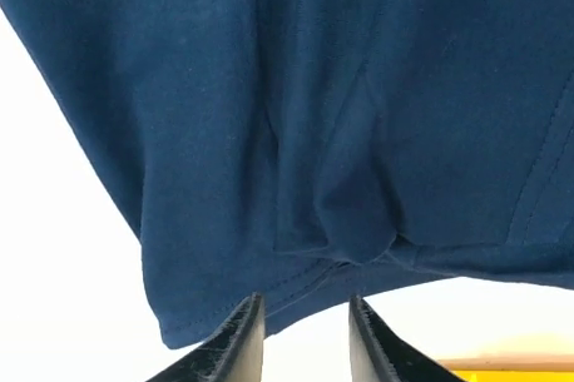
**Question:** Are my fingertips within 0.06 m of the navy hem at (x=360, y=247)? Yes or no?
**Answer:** yes

